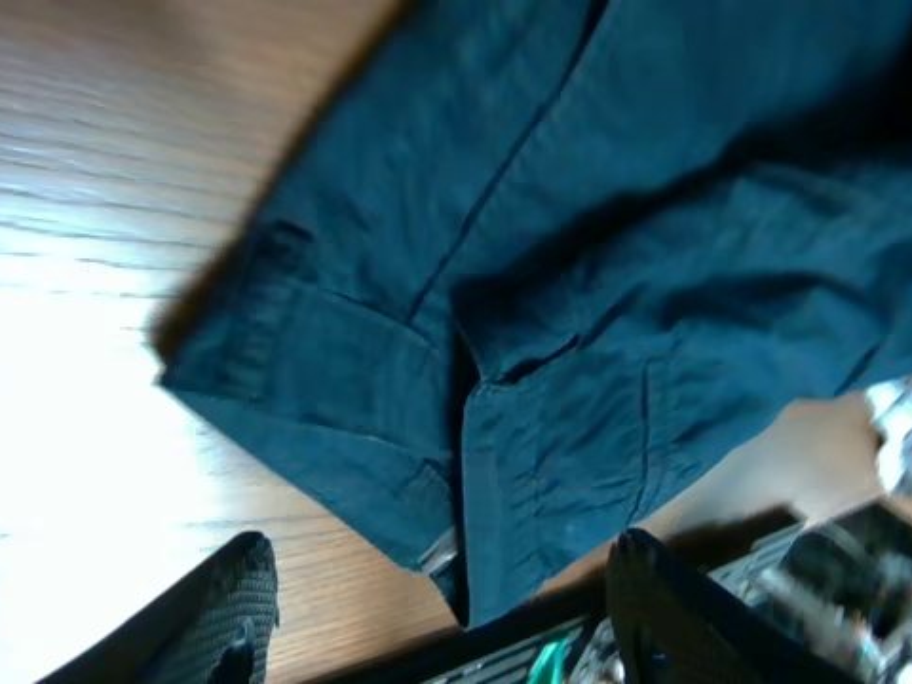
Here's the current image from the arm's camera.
To be in line with the navy cloth at pixel (643, 217), the fingertips should slide 0.08 m to the right.
The navy cloth at pixel (643, 217) sits 0.24 m from the camera.
In the gripper frame, the vertical correction needed to align with the navy cloth at pixel (643, 217) is 0.01 m up.
